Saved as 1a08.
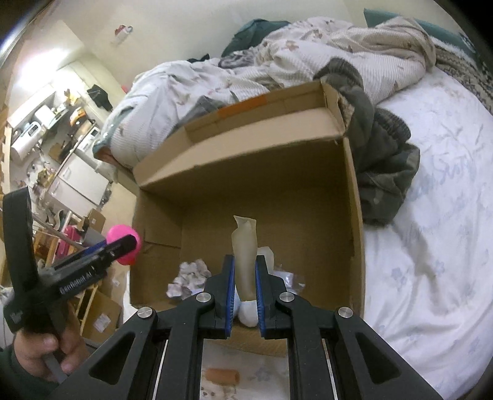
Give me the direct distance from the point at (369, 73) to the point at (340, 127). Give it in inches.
13.6 in.
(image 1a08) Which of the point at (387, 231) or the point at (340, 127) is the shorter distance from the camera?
The point at (340, 127).
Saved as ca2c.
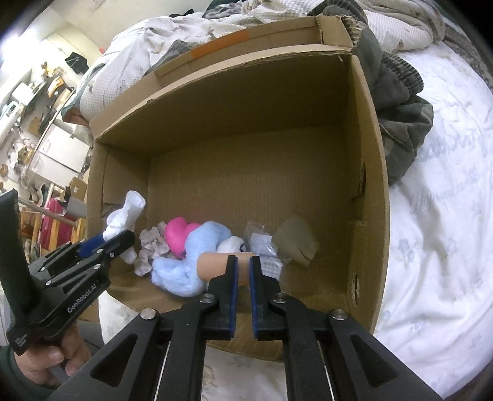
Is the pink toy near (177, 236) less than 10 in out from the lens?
Yes.
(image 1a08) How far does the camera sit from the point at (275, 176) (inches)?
8.8 in.
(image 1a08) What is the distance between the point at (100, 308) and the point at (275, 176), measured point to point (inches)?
50.7 in.
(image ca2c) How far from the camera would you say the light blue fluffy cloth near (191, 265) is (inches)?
6.0 in.
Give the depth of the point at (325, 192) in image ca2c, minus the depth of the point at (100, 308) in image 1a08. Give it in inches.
-25.7 in.
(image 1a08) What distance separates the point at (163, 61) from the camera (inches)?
42.4 in.
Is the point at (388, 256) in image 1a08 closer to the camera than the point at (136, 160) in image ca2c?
Yes.
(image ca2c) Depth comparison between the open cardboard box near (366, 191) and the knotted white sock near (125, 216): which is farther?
The knotted white sock.
